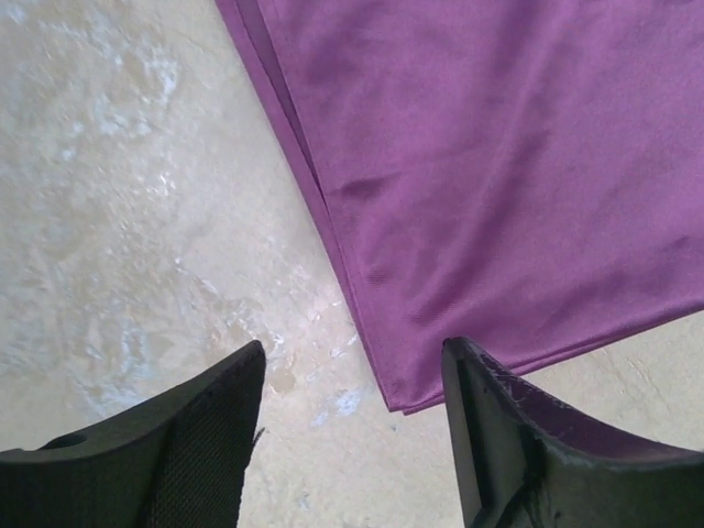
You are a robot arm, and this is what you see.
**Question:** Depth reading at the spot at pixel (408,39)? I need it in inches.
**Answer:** 7.8 inches

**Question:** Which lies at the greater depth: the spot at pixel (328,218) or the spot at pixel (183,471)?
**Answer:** the spot at pixel (328,218)

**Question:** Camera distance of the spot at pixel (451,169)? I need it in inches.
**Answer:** 8.4 inches

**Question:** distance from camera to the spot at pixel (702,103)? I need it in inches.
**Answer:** 7.8 inches

